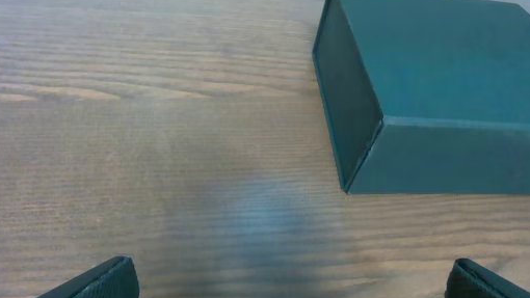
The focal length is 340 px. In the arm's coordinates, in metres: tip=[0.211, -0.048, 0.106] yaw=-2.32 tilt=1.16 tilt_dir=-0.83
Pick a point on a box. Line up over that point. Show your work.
Box: pixel (470, 112)
Going straight down, the gripper lands: below the image
Error right in the image ≈ 0.123 m
Error up in the image ≈ 0.125 m
Image right, in the arm's axes = (cos(yaw), sin(yaw)) = (cos(-2.32), sin(-2.32)) = (-0.681, -0.732)
Image up, in the arm's axes = (-sin(yaw), cos(yaw)) = (0.732, -0.681)
Move = error right · image right + error up · image up = 0.123 · (-0.681, -0.732) + 0.125 · (0.732, -0.681) = (0.008, -0.175) m
New position = tip + move = (0.211, -0.048) + (0.008, -0.175) = (0.219, -0.223) m
Length of the move = √(0.008² + (-0.175)²) = 0.175 m
Already lined up (within 0.02 m)? 0.175 ≥ 0.02, so no
